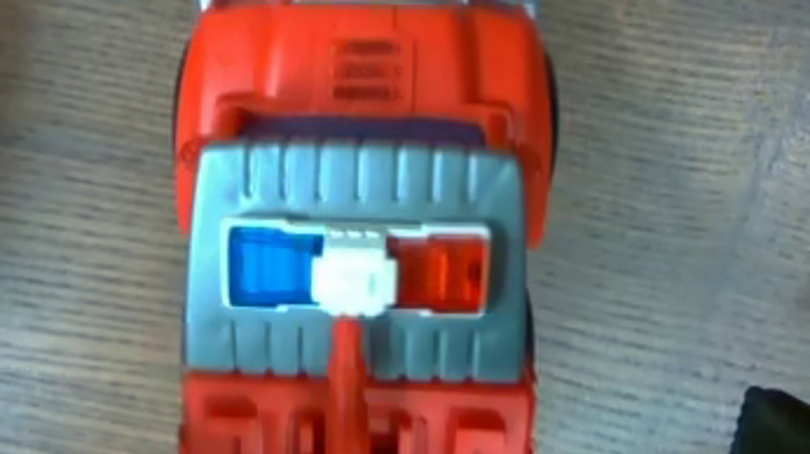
Gripper aimed at the red toy fire truck at <359, 286>, within 4 cm? -> Yep.
